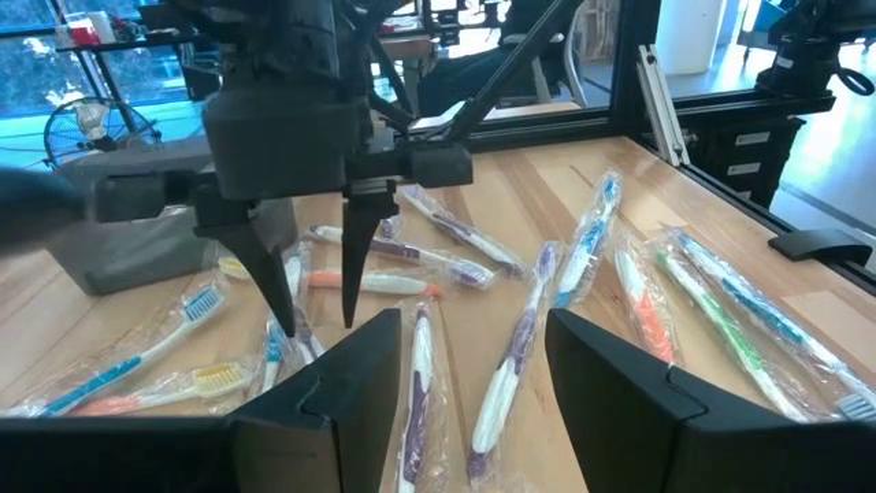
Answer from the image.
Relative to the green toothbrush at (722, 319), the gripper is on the left.
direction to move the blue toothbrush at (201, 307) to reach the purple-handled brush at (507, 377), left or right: right
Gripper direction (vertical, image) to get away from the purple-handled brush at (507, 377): up.
